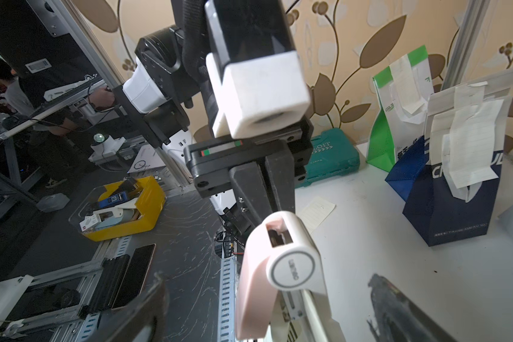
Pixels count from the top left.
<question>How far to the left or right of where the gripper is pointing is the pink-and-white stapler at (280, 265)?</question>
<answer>0.2 inches to the right</answer>
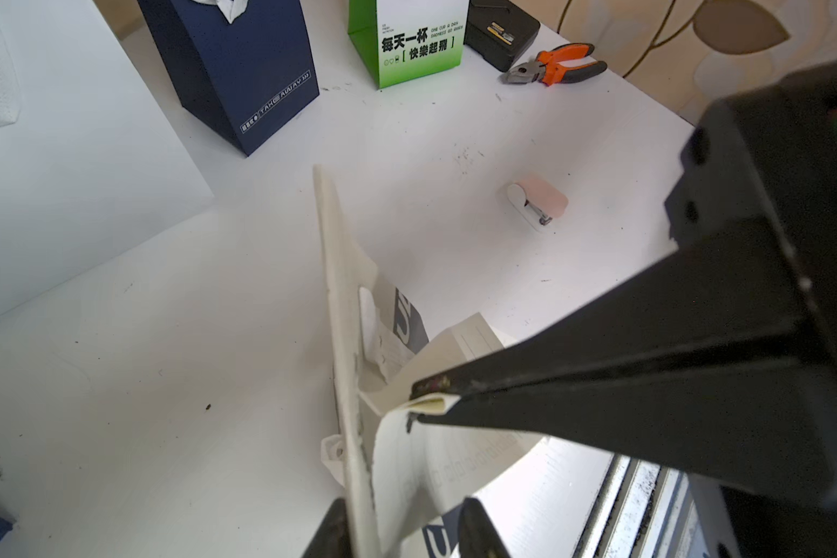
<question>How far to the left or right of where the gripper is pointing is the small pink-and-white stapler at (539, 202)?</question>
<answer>6.1 inches to the right</answer>
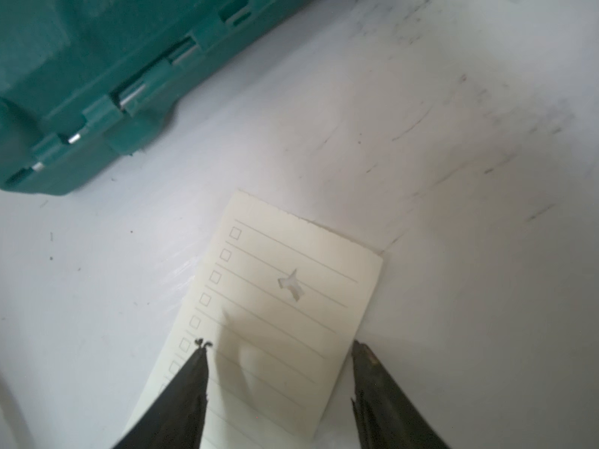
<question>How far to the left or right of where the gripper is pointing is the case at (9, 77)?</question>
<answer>3.4 inches to the left</answer>
